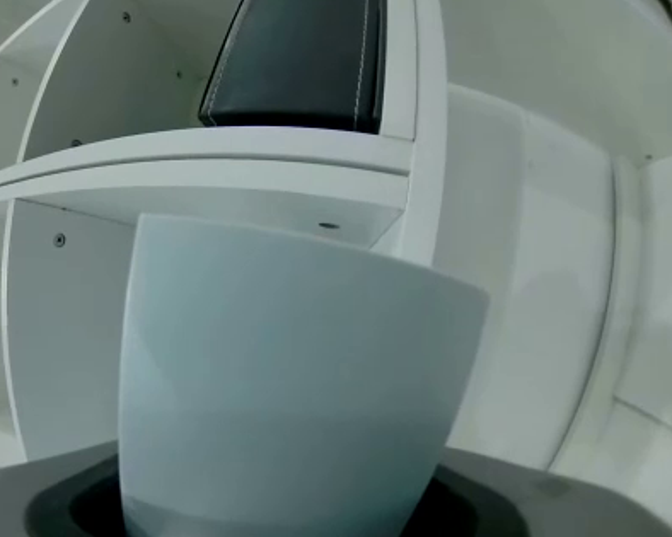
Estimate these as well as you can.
### Say the depth of pixel [500, 283]. Tell me briefly.
Approximately 36.6 cm.

### Say the depth of pixel [116, 99]. Tell me briefly.
Approximately 21.8 cm.

### Say the depth of pixel [33, 246]. Tell me briefly.
Approximately 14.1 cm.

